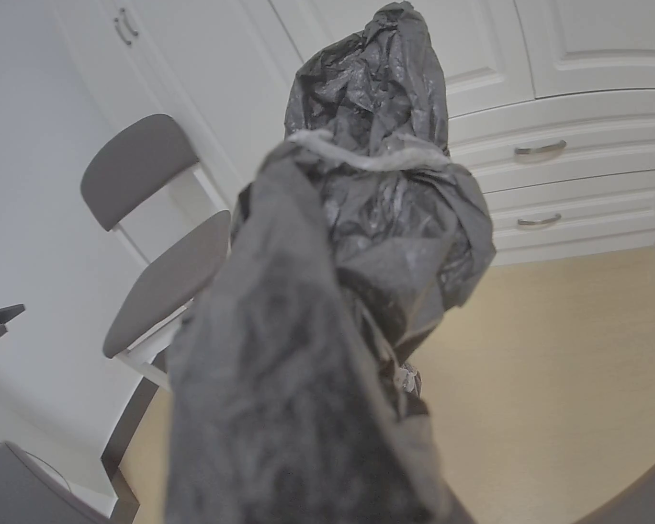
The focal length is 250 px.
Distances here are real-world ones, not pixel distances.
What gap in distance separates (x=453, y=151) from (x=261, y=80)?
0.441 metres

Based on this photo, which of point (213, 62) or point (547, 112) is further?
point (213, 62)

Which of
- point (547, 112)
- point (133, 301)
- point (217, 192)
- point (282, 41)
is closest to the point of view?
point (547, 112)

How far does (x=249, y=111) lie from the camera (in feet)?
1.718

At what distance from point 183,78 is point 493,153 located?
2.491 ft

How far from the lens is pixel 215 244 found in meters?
0.498

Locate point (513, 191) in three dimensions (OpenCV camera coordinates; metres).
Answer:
(0.408, -0.151, 0.449)

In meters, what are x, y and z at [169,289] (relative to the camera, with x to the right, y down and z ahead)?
(-0.322, 0.058, 0.459)

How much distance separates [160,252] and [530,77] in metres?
1.403

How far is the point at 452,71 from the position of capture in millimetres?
333

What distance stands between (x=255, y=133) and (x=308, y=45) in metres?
0.255

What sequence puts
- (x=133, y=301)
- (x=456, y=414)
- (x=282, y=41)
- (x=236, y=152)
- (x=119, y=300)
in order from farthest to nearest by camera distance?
1. (x=119, y=300)
2. (x=236, y=152)
3. (x=133, y=301)
4. (x=456, y=414)
5. (x=282, y=41)

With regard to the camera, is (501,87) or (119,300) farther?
(119,300)

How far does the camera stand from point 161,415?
826 millimetres

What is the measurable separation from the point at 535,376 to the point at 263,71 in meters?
0.873

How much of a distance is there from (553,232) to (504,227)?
0.133 m

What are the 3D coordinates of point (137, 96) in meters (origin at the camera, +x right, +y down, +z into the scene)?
(-0.604, -0.501, 0.566)

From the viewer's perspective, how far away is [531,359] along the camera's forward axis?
425mm

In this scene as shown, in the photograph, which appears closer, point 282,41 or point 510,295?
point 282,41

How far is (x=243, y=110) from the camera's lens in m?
0.525

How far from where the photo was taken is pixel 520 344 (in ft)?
1.515

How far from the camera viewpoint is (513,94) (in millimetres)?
314

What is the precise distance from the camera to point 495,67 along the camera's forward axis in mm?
297
